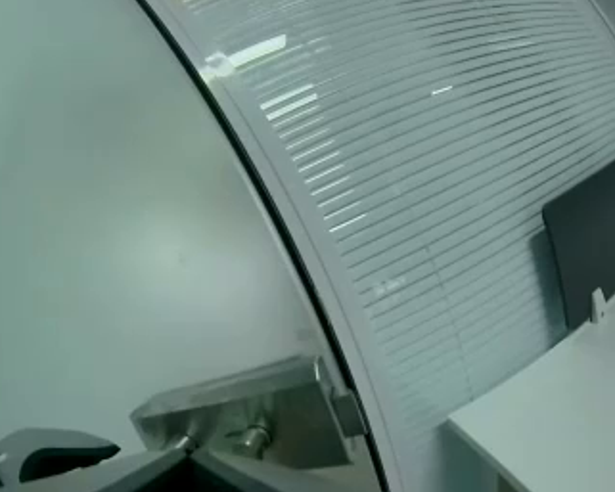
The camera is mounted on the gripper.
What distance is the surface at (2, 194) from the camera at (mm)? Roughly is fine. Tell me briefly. That's 378 mm.
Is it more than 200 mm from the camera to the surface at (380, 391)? Yes
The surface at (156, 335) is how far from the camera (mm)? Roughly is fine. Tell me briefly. Maybe 417 mm.
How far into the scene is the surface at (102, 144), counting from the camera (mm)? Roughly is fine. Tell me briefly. I'd say 429 mm.
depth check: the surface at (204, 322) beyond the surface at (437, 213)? No
